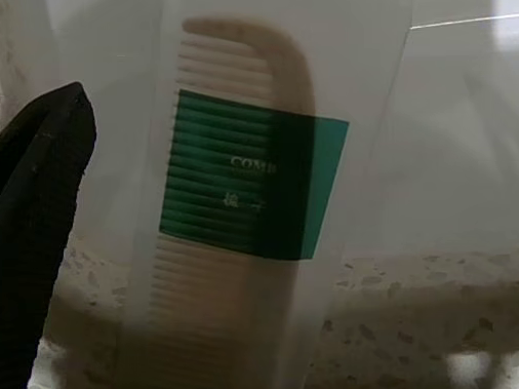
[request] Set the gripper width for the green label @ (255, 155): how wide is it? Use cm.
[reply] 2.8
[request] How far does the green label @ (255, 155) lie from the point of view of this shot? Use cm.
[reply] 11.4
